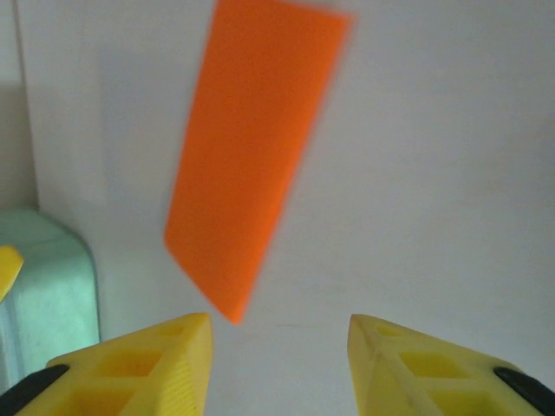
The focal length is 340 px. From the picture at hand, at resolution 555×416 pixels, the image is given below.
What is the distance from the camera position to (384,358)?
0.067m

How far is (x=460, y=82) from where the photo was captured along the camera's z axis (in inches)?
5.08

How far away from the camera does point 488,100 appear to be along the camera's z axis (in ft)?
0.407

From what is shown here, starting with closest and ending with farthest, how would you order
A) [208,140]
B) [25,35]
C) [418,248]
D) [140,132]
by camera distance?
1. [418,248]
2. [208,140]
3. [140,132]
4. [25,35]

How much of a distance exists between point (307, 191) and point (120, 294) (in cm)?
26.8

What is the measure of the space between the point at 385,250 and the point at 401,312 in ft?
0.098

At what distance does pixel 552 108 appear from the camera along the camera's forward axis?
0.370 ft

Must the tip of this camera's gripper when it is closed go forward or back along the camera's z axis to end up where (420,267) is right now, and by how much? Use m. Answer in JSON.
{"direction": "forward", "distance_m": 0.055}

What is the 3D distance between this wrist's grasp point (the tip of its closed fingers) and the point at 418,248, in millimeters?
83

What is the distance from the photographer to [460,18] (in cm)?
12.6

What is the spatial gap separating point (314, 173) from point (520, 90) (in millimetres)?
92

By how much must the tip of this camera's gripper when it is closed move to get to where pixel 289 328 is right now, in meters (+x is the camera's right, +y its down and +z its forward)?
(0.007, 0.039, 0.111)

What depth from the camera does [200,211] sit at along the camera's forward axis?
0.803ft

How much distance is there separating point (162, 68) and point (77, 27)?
160 mm

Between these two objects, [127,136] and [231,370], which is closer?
[231,370]

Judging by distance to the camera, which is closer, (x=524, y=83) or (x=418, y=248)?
(x=524, y=83)

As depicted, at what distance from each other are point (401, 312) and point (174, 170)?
186 millimetres

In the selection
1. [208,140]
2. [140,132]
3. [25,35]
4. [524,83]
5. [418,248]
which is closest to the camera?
[524,83]

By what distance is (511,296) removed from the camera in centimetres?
12.8

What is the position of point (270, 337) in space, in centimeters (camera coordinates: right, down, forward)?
(-0.3, 8.3, 21.7)

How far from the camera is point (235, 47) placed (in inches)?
7.89

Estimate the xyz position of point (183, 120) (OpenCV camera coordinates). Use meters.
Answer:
(-0.066, -0.062, 0.244)

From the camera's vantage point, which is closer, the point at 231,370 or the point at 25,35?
the point at 231,370

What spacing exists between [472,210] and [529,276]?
0.100 feet

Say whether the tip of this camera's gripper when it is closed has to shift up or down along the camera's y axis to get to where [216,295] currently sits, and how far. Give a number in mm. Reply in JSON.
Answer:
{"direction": "down", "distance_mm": 30}

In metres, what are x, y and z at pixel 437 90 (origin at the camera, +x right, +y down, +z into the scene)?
(0.064, -0.047, 0.135)

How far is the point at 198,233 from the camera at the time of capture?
251 millimetres
